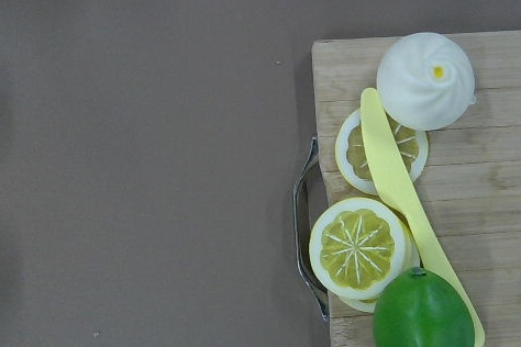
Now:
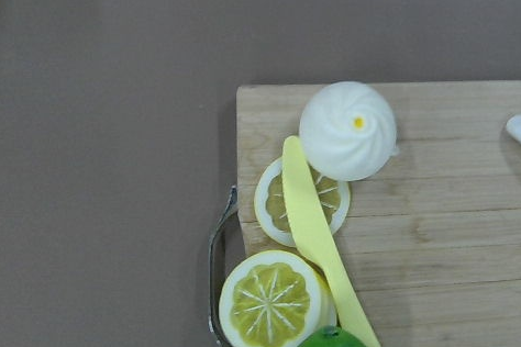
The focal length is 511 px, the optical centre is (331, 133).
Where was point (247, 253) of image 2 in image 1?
[330, 200]
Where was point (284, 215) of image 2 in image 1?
[365, 164]
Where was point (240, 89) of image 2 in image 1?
[315, 44]
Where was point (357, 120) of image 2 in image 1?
[437, 69]
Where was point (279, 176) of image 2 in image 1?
[358, 127]
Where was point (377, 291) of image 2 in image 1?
[458, 236]
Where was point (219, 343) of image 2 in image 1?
[308, 284]
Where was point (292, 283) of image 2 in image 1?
[377, 228]
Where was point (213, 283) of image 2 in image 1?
[300, 230]
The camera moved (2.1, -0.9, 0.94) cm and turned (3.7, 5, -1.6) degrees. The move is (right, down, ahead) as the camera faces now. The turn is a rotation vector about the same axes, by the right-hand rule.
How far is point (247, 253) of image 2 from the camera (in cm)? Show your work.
Same point in image 1: (330, 200)
Lens distortion: small
Corrected for the turn = (330, 200) rotated by (-3.7, -5, 1.6) degrees = (283, 234)
Disparity in x = 283 - 247 = 36 px
Pixels from centre = 283 - 331 = -48 px
Depth = (focal length * move right - pixels from centre * move ahead) / disparity = (511 * 2.1 - (-48) * 0.94) / 36 = (1073.1 - (-45.12)) / 36 = 1118.22 / 36 = 31.1 cm
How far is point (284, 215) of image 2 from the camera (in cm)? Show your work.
Same point in image 1: (365, 164)
Lens distortion: small
Corrected for the turn = (365, 164) rotated by (-3.7, -5, 1.6) degrees = (319, 198)
Disparity in x = 319 - 284 = 35 px
Pixels from centre = 319 - 331 = -12 px
Depth = (focal length * move right - pixels from centre * move ahead) / disparity = (511 * 2.1 - (-12) * 0.94) / 35 = (1073.1 - (-11.28)) / 35 = 1084.38 / 35 = 31.0 cm
